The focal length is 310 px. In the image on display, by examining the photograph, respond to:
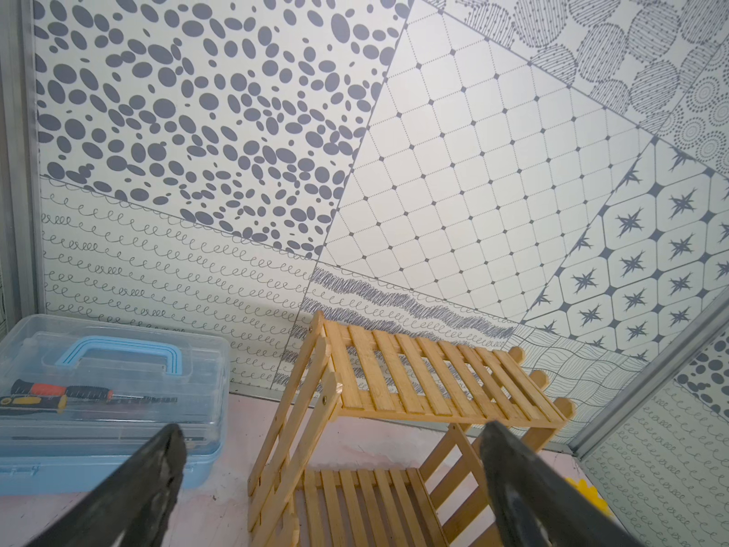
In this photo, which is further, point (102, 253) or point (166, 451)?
point (102, 253)

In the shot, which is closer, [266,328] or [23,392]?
[23,392]

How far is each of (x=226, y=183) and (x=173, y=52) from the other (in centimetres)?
14.6

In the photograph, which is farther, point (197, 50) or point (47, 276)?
point (47, 276)

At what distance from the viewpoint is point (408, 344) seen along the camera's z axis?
351mm

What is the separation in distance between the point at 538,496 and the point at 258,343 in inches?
20.33

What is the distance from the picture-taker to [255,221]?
0.43 m

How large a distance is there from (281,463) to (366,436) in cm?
28.1

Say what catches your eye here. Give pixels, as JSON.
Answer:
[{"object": "blue-and-clear toolbox", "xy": [81, 402]}]

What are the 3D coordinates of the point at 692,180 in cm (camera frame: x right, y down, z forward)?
(52.6, -14.1, 55.0)

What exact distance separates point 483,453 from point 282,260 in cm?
41.1

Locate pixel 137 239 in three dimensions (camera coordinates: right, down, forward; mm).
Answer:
(-328, -46, 409)

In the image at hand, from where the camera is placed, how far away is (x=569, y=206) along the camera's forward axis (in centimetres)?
52.7

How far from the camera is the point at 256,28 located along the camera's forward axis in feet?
1.09

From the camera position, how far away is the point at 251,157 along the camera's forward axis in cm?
39.3

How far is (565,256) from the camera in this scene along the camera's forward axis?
1.886 ft

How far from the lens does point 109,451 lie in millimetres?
315

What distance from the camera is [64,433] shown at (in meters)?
0.30
